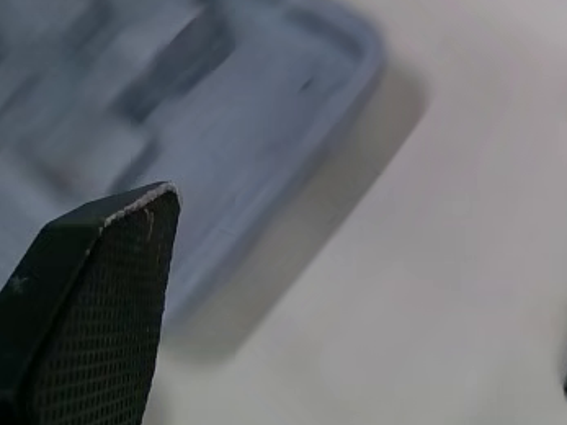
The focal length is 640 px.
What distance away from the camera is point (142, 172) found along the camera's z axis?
0.691 ft

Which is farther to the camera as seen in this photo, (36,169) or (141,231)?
(36,169)

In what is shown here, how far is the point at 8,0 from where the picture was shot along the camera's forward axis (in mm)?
249

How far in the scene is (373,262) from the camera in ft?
0.623

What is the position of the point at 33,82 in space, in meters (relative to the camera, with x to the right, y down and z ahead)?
(-0.089, -0.047, 0.231)

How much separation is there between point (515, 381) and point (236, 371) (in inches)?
3.02

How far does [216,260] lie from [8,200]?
0.073 m

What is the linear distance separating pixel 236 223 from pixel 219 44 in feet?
0.234

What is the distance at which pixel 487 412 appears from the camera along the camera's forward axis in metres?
0.170

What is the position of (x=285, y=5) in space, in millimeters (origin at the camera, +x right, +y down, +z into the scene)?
(0, -72, 218)

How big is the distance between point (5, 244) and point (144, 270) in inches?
5.12

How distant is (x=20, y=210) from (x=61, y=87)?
0.048 metres

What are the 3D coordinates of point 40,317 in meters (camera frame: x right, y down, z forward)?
(-0.023, 0.010, 0.065)

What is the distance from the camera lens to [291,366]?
0.184m

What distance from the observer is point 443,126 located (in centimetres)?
20.0

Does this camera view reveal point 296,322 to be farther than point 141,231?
Yes

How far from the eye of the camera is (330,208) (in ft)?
0.648

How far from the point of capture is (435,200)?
0.633 ft

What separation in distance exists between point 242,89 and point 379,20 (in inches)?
2.11

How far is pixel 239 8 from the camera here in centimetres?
22.5
